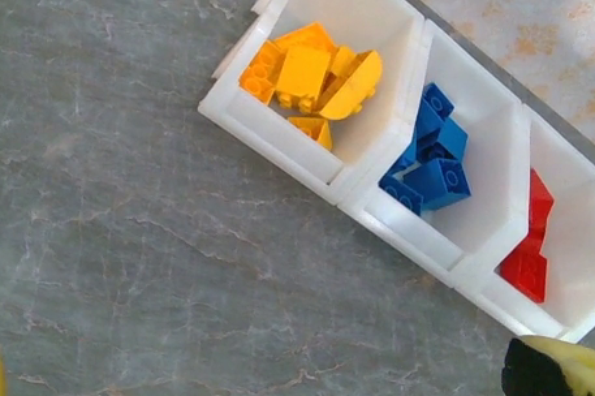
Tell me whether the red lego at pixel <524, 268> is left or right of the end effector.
right
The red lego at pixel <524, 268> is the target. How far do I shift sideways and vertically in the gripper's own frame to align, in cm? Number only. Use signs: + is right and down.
[24.5, 20.2]
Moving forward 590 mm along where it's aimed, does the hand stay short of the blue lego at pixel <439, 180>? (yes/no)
no
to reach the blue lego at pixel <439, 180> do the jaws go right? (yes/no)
yes
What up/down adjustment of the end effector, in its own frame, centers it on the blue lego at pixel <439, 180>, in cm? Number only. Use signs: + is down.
11.0
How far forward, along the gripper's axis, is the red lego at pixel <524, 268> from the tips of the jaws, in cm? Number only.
30.9
